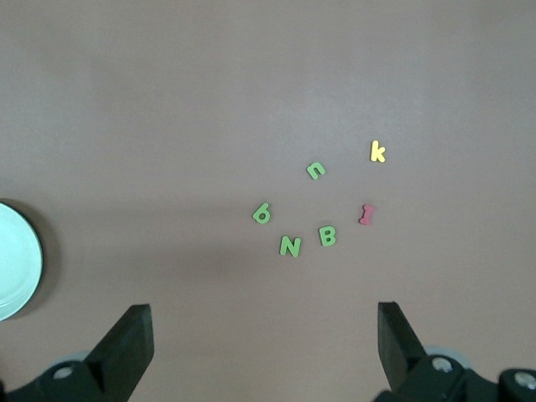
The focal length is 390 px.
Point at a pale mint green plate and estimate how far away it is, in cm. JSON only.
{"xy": [5, 244], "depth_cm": 60.7}
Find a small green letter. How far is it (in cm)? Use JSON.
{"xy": [261, 216], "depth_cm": 62.5}
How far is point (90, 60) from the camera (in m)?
0.610
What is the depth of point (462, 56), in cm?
63.2
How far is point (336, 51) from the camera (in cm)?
62.4
